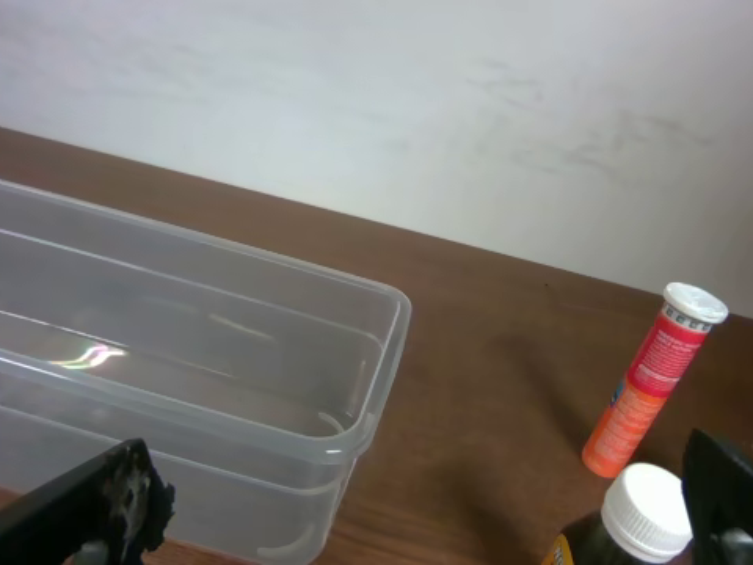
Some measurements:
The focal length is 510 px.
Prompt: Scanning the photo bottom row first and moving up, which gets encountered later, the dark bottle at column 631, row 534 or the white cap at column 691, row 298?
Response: the white cap

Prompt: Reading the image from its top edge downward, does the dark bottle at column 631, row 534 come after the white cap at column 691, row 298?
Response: yes

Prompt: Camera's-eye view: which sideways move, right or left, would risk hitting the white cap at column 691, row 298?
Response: right

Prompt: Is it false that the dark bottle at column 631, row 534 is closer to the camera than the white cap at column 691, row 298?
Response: no

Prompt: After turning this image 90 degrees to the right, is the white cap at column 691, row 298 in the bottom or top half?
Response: bottom

